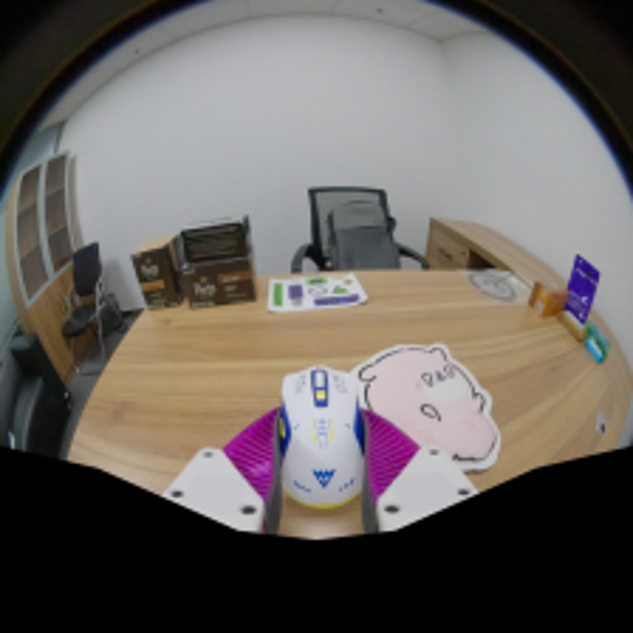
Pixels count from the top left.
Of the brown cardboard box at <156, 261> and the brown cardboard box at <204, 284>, the brown cardboard box at <156, 261> is taller.
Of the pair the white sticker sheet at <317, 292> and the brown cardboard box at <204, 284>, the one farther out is the white sticker sheet.
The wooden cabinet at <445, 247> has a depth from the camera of 118.8 cm.
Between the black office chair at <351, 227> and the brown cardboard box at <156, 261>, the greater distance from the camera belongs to the black office chair.
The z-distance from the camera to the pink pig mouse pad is 30.1 cm.
